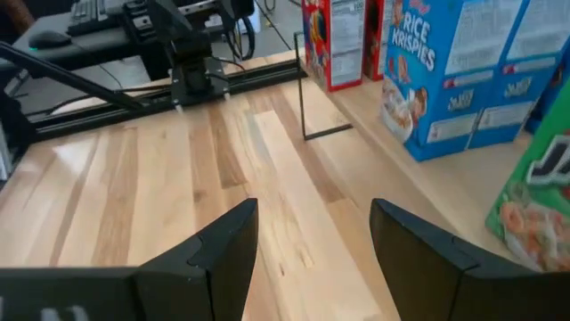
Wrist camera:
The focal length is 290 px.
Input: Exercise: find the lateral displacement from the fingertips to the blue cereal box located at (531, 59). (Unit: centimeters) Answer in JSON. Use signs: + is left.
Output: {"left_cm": -14.6}
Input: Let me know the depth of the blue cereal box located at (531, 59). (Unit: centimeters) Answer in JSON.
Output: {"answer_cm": 18.3}
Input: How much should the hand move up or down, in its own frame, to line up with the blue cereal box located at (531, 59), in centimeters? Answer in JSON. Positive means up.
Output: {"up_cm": 5.3}
